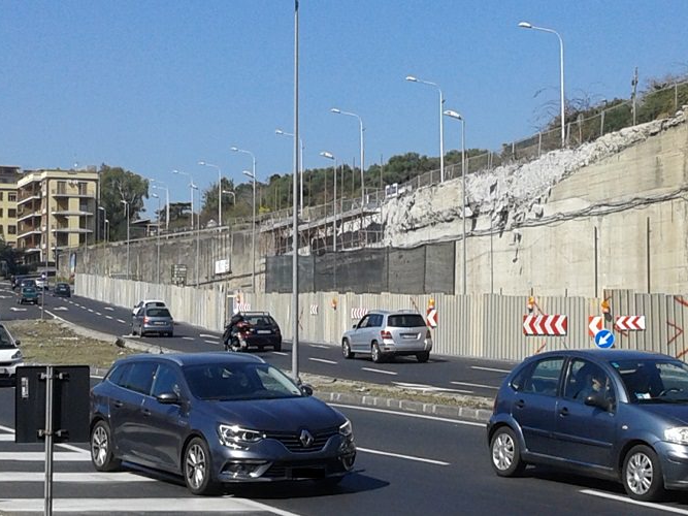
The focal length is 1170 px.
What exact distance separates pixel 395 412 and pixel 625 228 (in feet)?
78.4

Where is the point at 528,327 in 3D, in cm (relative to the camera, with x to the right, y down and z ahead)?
(625, 236, 3955)

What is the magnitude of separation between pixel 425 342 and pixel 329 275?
93.6 feet

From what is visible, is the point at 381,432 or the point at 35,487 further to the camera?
the point at 381,432

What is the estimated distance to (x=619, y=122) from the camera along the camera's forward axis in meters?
50.8

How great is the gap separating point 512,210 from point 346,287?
13449 mm

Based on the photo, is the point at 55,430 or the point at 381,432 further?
the point at 381,432

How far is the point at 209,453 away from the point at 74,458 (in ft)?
14.6

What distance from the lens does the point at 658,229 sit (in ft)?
138

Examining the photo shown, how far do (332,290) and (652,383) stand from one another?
5620 cm

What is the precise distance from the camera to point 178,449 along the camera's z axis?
505 inches

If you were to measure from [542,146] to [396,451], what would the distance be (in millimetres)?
42777

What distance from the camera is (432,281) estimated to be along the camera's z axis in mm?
58729

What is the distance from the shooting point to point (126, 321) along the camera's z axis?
79.2 metres

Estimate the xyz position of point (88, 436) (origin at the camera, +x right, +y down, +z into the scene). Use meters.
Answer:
(-2.10, 1.46, 9.60)

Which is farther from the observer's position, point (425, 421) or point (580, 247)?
point (580, 247)

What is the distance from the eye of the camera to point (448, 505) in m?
12.0

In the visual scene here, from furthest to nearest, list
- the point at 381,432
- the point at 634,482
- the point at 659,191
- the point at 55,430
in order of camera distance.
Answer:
the point at 659,191 → the point at 381,432 → the point at 634,482 → the point at 55,430

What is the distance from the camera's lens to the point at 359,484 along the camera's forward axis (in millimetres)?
13477

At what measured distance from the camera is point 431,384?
3040 centimetres

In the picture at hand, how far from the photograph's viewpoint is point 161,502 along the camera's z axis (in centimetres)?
1212

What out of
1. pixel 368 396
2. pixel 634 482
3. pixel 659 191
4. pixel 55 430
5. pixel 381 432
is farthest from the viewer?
pixel 659 191

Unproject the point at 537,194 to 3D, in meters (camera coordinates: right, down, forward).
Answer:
(8.92, -2.92, 53.68)
